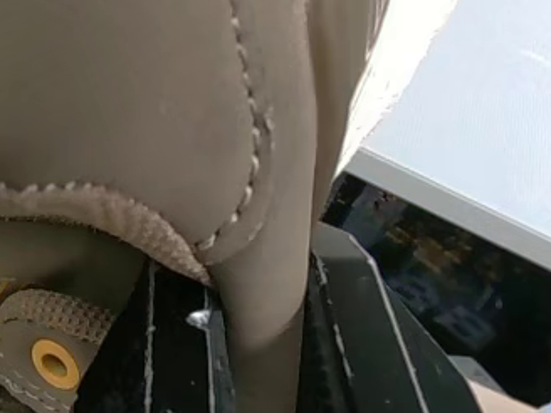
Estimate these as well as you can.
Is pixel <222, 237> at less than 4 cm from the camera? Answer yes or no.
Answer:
no
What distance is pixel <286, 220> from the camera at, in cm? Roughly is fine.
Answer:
7 cm
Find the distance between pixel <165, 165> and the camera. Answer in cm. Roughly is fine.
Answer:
6 cm
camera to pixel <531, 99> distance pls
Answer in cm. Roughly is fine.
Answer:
63 cm
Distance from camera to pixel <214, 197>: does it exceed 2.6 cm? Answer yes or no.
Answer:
yes
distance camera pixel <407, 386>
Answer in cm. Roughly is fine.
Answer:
7 cm
